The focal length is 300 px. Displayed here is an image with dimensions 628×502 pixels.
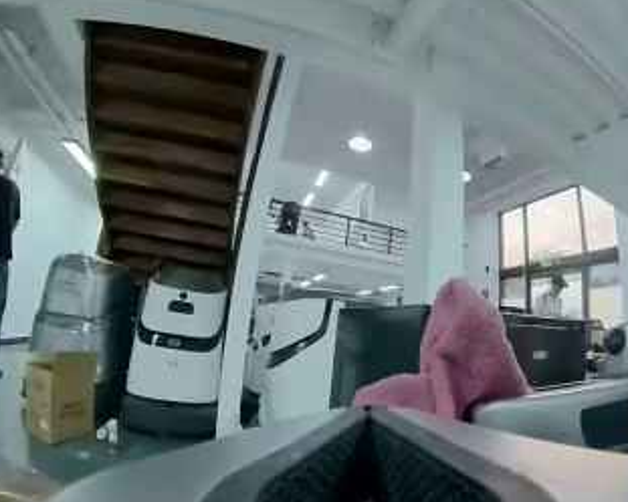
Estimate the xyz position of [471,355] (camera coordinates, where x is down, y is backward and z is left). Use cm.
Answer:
(4.6, -11.6, -6.7)

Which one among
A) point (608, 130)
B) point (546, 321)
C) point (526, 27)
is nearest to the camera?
point (546, 321)

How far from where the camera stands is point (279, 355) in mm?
1646

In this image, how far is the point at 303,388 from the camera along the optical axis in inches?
62.74

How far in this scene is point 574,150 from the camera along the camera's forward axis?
2.045 m

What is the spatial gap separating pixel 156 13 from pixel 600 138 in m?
3.327

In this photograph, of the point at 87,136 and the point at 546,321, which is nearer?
the point at 546,321

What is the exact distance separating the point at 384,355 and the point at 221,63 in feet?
6.890

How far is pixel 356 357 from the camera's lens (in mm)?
597

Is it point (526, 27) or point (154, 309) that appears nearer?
point (526, 27)

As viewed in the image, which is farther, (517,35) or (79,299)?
(79,299)

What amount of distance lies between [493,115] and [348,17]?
115.7cm

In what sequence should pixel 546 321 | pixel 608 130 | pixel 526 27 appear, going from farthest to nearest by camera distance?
pixel 608 130
pixel 526 27
pixel 546 321

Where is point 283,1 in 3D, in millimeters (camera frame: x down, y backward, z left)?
(-1406, -1464, 215)

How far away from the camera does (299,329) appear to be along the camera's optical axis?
1.685 m

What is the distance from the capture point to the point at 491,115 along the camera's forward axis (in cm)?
178.2

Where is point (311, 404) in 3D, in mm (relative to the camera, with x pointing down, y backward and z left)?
(840, -1572, 28)

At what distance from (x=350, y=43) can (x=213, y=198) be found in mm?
1661

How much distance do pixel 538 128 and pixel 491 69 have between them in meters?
0.648

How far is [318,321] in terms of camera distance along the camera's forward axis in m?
1.700

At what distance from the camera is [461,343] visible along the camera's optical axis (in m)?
0.118

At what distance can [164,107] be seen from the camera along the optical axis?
2151 millimetres

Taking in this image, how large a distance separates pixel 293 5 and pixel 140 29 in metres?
1.072
